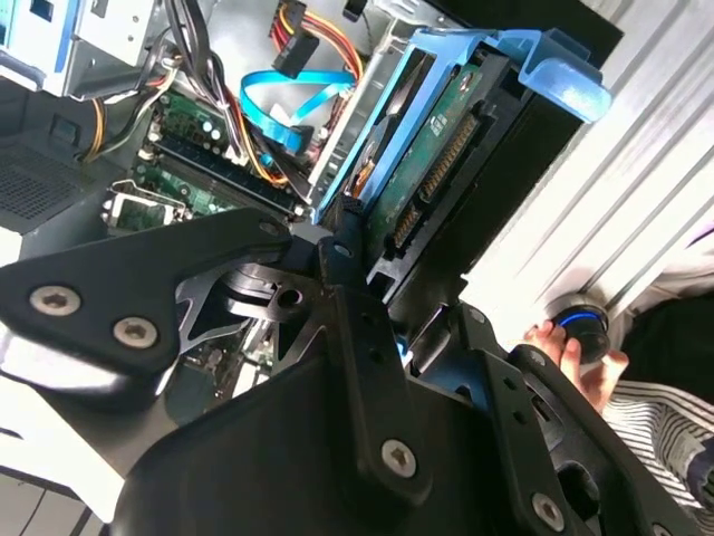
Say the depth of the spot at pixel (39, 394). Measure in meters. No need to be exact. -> 0.06 meters
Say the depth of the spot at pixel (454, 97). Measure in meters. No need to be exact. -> 0.13 meters
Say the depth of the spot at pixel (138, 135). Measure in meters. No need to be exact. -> 0.41 meters
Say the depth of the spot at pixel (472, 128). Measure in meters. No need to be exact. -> 0.11 meters
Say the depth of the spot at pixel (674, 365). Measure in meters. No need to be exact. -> 0.70 meters
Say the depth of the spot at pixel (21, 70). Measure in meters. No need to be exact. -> 0.24 meters
